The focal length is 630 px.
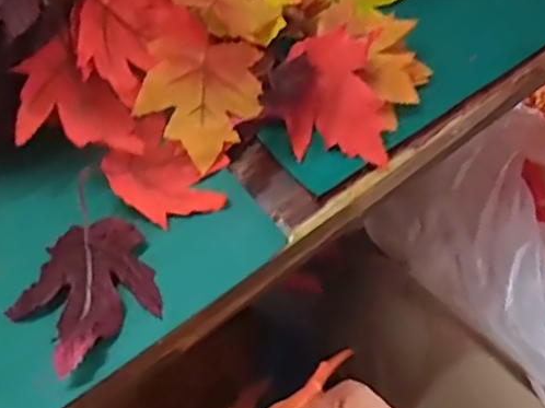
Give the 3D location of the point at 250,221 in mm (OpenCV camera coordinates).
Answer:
(-14, 11, 388)

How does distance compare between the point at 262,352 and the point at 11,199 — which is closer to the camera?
the point at 11,199

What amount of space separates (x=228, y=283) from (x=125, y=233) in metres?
0.069

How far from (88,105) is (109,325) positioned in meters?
0.140

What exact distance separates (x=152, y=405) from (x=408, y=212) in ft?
1.371

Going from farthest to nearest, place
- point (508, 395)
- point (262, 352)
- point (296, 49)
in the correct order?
point (262, 352) → point (508, 395) → point (296, 49)

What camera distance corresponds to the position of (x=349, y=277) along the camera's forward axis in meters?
0.585

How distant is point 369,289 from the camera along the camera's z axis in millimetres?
583

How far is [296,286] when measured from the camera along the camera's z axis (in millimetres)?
809

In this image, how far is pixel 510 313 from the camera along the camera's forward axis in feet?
1.684

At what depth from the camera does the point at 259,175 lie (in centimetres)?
41.6

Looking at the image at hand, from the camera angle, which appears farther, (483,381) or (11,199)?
(483,381)

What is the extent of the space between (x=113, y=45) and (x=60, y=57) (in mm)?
33

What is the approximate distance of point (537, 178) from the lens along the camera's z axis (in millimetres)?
645

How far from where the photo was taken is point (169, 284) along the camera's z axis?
0.373 m

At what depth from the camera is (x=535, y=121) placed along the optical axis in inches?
27.53

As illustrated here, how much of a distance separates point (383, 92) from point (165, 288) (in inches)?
7.48

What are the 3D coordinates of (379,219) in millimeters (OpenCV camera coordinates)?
(119, 17, 706)

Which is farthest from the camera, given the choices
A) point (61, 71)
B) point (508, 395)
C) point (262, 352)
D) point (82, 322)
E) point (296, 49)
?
point (262, 352)

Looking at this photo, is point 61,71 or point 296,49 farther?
point 296,49

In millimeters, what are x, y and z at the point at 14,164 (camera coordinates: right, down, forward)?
(-174, -27, 423)

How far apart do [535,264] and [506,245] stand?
0.040 m

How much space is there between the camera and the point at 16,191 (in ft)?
1.338
